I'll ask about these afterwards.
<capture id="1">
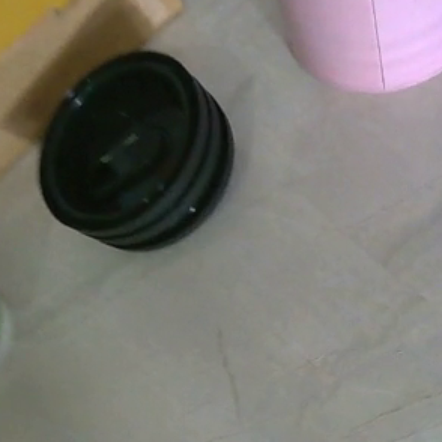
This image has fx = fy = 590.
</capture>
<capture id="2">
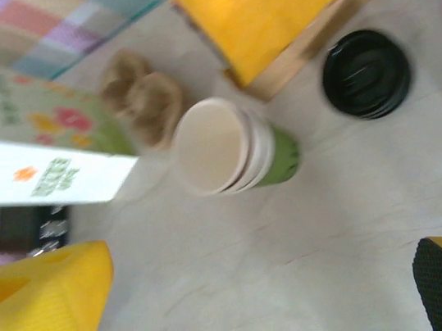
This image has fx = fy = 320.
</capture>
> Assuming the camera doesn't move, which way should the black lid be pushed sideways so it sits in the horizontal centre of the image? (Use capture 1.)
right
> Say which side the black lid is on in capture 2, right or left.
right
